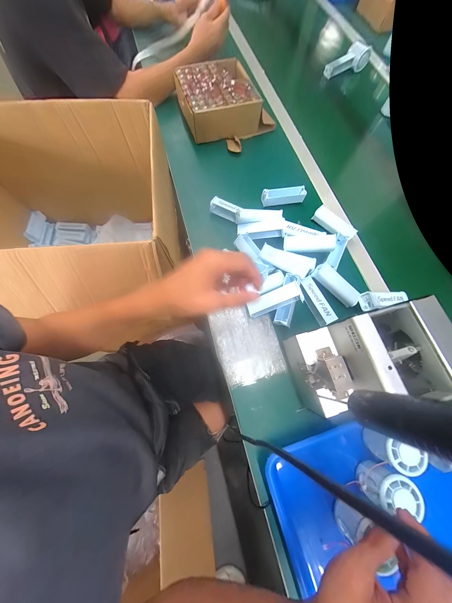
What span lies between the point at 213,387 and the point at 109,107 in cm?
68.8

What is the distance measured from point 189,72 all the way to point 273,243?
486 mm

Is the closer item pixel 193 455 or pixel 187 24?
pixel 193 455

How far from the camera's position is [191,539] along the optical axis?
681 mm

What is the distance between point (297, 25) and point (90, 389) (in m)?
1.856

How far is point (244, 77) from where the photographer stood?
52.5 cm

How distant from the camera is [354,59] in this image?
635 millimetres

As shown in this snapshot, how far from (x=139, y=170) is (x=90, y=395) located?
52.2cm

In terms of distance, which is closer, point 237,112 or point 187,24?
point 237,112

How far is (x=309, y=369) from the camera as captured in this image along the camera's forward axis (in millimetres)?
303

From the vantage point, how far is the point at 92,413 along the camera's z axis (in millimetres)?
242

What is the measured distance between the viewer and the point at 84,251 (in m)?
0.323

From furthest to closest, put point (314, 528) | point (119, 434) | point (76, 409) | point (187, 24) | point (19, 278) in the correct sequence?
point (187, 24), point (19, 278), point (314, 528), point (119, 434), point (76, 409)

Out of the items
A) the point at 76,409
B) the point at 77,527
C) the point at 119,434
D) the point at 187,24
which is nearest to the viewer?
the point at 77,527

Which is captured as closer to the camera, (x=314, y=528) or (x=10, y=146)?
(x=314, y=528)

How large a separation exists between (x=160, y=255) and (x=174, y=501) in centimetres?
90.8

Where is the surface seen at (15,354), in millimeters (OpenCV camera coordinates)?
(-204, 52, 192)

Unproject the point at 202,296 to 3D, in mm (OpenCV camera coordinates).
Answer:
(-28, -6, 235)

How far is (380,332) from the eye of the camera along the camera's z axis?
0.326m

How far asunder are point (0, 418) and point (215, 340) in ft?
0.896

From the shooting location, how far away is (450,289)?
860mm

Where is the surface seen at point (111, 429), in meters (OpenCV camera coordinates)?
(-0.150, 0.168, 0.260)

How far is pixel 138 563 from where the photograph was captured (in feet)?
2.474
